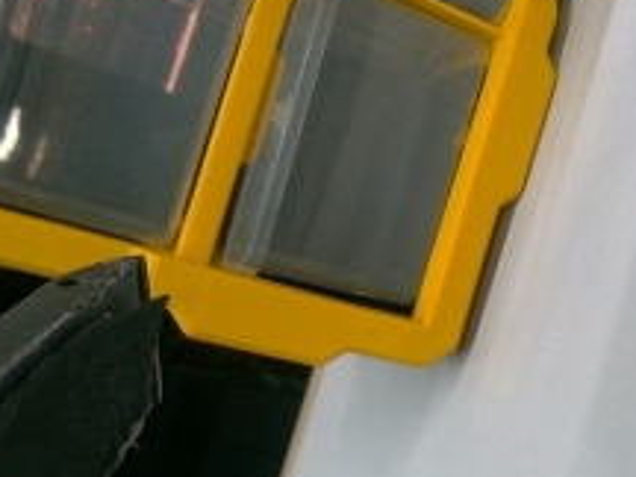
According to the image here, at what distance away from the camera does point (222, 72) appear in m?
0.235

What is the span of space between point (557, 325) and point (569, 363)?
15 mm

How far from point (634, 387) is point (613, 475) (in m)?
0.025

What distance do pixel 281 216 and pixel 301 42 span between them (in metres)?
0.063

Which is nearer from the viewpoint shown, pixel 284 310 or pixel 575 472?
pixel 575 472

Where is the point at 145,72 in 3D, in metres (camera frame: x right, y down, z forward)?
(-0.058, -0.058, 0.231)

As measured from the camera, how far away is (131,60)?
23.0 cm

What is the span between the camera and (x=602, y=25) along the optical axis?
231 mm

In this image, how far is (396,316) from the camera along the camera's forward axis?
0.821 ft

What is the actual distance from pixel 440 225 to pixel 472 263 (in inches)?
0.83

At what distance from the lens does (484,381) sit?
0.801 ft

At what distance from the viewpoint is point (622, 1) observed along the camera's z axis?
0.222 metres

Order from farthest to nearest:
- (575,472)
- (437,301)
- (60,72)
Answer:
(437,301) → (60,72) → (575,472)

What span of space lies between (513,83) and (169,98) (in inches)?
5.14

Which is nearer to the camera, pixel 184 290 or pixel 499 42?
pixel 184 290

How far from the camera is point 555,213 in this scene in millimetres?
229

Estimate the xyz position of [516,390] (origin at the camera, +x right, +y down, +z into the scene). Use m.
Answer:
(0.072, 0.055, 0.223)

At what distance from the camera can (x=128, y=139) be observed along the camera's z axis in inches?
9.15

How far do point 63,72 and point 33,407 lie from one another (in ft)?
0.605

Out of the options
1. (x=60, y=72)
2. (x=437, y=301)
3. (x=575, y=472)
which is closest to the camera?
(x=575, y=472)

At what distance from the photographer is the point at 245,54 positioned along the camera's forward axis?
0.232 m

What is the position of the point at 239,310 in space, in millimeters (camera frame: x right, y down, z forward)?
(-27, 26, 233)
